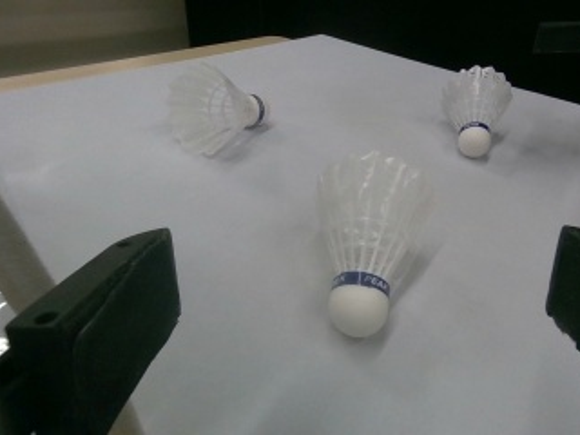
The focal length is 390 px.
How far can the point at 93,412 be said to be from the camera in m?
0.06

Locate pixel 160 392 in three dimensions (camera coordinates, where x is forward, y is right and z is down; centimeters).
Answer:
(15.1, -4.8, 6.6)

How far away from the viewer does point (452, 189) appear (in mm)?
283

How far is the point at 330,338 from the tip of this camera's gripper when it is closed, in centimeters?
7.7

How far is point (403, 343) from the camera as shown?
173 mm

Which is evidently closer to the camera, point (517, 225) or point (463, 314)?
point (463, 314)

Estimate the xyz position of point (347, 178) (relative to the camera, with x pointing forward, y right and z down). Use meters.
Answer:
(0.193, 0.029, -0.019)

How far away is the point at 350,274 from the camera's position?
0.17 m

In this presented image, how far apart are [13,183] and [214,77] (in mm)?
143

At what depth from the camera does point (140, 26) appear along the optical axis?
4.561 ft

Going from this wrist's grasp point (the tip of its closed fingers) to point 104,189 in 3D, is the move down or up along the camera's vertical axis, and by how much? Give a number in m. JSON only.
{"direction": "up", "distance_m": 0.025}

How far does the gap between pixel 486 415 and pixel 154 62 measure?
1.751 feet

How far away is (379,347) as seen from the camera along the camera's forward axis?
0.560 ft

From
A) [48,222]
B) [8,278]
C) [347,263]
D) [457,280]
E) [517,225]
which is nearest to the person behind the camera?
[8,278]

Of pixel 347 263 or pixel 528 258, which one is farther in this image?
pixel 528 258

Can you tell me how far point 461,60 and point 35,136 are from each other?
749 millimetres

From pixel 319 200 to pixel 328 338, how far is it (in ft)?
0.23

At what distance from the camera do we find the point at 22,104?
1.134 ft

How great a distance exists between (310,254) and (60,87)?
306 mm

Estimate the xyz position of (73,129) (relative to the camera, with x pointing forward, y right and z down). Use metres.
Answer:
(0.317, -0.166, -0.068)

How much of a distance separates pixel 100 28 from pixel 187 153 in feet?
4.17

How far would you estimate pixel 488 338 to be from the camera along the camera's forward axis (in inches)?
6.98

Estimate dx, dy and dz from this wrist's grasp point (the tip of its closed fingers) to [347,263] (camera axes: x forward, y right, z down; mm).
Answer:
(62, 6, 13)

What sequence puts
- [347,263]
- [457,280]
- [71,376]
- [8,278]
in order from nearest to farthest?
1. [71,376]
2. [8,278]
3. [347,263]
4. [457,280]

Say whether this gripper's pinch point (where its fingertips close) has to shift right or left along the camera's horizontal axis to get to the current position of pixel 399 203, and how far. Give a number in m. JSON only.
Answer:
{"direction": "right", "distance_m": 0.033}

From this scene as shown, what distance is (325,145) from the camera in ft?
1.06

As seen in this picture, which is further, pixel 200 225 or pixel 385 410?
pixel 200 225
